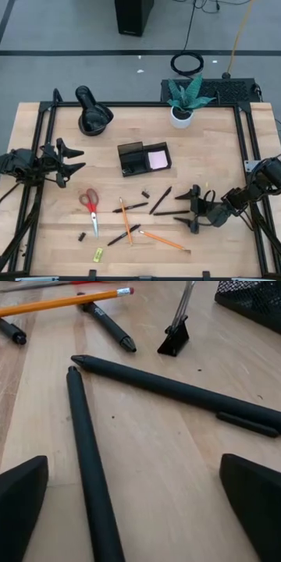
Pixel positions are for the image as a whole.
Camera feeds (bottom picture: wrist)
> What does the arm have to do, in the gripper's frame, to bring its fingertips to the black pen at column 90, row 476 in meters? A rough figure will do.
left by 0.02, down by 0.00, back by 0.01
